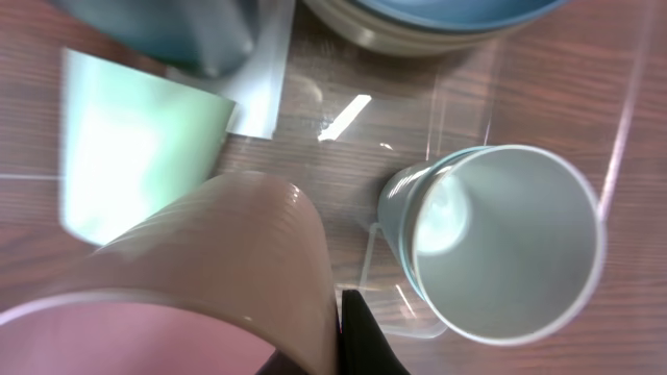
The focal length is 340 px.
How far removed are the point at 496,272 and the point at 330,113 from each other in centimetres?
13.6

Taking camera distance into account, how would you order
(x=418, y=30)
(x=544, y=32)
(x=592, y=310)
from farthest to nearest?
1. (x=592, y=310)
2. (x=544, y=32)
3. (x=418, y=30)

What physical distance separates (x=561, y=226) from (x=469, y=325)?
2.32 inches

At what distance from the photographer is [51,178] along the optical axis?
21.1 centimetres

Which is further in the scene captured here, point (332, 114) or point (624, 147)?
point (624, 147)

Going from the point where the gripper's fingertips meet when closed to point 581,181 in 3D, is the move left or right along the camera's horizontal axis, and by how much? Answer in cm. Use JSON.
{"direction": "right", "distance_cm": 9.9}

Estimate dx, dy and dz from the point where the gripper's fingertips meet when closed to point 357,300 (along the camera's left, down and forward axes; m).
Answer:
(-0.007, -0.006, -0.011)

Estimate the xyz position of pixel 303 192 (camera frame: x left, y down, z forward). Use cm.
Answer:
(1.8, 0.4, 22.8)

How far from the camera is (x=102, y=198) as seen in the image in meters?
0.151

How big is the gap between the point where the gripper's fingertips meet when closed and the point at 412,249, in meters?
0.050

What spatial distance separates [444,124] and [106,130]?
7.79 inches

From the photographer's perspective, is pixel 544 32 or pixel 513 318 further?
pixel 544 32

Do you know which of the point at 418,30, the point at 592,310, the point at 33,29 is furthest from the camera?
the point at 592,310

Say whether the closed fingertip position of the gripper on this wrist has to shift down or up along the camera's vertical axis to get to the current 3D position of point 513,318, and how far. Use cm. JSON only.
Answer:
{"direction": "down", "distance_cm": 2.0}

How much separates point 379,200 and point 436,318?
0.328 feet

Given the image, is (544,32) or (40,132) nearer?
(40,132)

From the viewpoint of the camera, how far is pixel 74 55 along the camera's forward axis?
0.438 ft

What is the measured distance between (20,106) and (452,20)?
0.278 meters

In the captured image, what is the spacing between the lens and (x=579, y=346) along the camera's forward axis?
0.260m

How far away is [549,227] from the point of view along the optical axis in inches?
5.92

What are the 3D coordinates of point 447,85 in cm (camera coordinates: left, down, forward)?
(-8.1, -6.9, 23.2)

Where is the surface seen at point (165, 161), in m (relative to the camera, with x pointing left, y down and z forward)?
(0.076, -0.011, 0.154)

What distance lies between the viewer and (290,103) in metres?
0.222

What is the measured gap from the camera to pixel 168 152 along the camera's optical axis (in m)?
0.153

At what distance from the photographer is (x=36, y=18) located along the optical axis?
0.667 feet

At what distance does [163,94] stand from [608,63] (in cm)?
29.5

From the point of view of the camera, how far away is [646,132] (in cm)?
25.1
